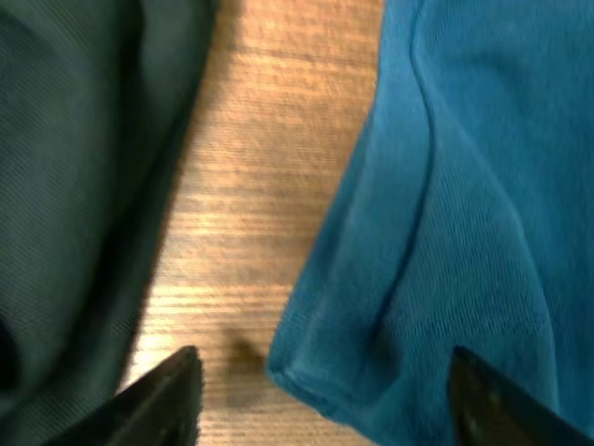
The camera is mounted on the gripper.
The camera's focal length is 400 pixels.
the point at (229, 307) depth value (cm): 11.9
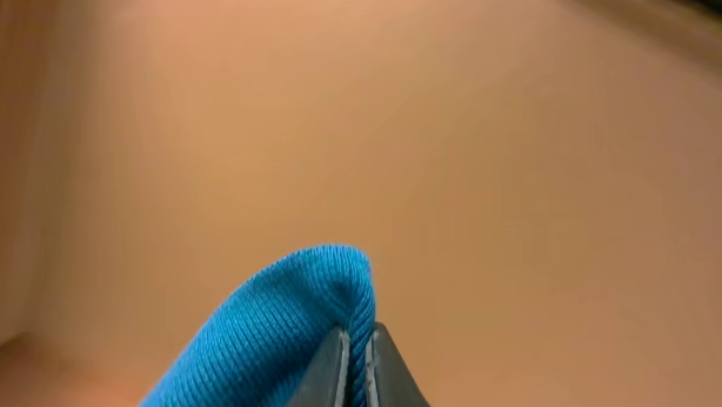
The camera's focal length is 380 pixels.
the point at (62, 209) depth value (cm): 53.5
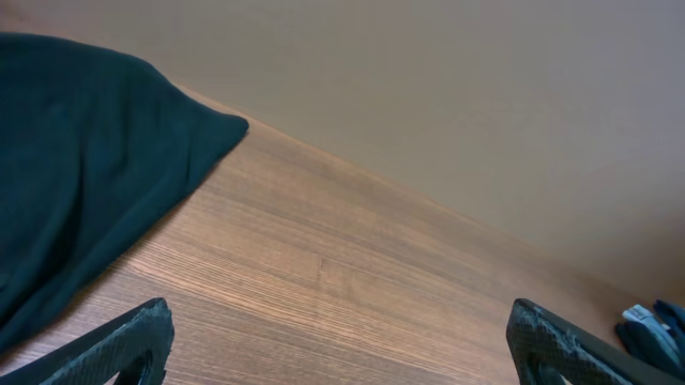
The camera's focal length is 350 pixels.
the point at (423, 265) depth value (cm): 47.7
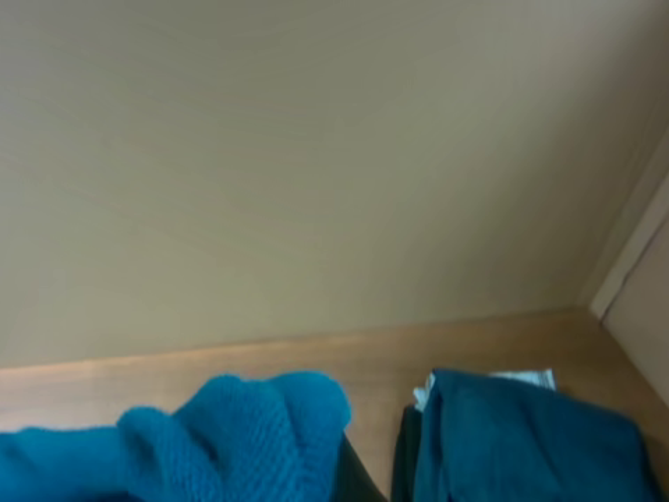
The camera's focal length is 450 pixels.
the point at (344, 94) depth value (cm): 55.2
